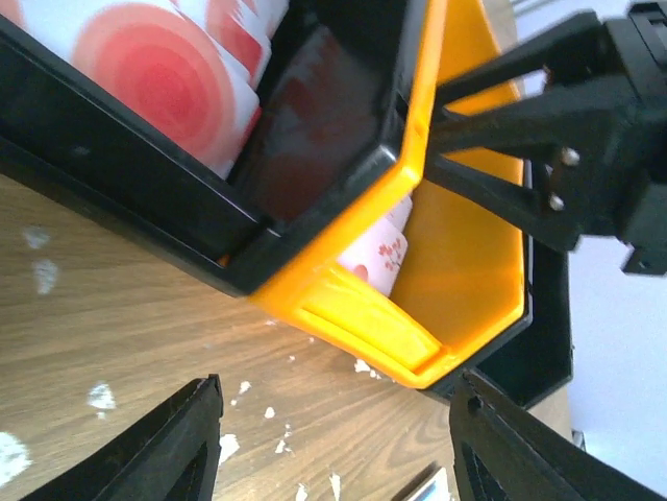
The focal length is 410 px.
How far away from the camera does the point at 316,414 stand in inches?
7.50

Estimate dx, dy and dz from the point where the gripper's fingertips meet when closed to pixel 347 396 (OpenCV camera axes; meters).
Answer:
(0.007, 0.038, 0.115)

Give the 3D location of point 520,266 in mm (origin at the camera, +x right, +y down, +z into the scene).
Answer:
(93, 6, 201)

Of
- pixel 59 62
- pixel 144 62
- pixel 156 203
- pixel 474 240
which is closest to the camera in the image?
pixel 59 62

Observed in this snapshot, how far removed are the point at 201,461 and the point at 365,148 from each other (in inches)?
3.41

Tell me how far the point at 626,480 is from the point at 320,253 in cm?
9.0

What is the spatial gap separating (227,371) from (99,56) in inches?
4.42

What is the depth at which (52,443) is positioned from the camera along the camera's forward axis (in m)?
0.110

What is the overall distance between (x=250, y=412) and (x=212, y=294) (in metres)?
0.050

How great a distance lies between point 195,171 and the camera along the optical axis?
0.331ft

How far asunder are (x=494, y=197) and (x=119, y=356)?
0.492 feet

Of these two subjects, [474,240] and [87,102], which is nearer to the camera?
[87,102]

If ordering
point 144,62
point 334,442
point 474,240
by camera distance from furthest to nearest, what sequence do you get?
1. point 474,240
2. point 334,442
3. point 144,62

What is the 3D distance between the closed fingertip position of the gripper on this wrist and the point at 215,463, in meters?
0.032

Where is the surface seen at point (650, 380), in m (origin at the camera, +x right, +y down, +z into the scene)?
(0.468, 0.184, 0.593)

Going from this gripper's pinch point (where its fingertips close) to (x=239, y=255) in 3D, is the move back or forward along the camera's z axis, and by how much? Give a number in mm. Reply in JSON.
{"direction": "forward", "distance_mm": 23}

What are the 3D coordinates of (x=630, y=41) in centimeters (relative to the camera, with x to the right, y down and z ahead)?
(10.5, -7.5, 14.3)

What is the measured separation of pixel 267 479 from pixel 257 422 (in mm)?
24

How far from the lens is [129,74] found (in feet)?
0.406

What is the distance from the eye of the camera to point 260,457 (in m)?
0.163

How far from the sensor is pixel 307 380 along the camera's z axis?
0.189 m

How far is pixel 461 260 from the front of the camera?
8.63 inches

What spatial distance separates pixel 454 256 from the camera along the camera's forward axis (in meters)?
0.222

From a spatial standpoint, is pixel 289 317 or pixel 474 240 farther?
pixel 474 240

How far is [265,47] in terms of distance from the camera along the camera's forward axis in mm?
173

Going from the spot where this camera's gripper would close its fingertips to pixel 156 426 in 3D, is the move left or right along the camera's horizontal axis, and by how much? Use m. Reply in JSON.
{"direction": "left", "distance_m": 0.031}

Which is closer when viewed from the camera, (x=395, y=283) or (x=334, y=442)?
(x=334, y=442)
